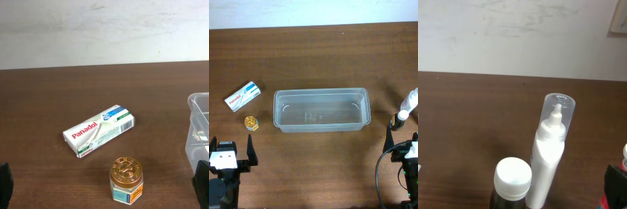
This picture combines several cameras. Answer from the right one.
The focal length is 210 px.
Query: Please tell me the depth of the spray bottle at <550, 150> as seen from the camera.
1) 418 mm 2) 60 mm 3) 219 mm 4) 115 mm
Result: 3
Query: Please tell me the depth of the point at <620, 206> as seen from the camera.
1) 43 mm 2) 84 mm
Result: 2
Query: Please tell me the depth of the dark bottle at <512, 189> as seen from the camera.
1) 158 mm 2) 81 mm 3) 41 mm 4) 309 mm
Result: 1
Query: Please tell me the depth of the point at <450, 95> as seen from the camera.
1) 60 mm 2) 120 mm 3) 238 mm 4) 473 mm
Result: 4
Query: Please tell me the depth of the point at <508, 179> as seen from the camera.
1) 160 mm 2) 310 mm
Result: 1
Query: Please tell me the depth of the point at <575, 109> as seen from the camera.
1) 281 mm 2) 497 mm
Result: 2
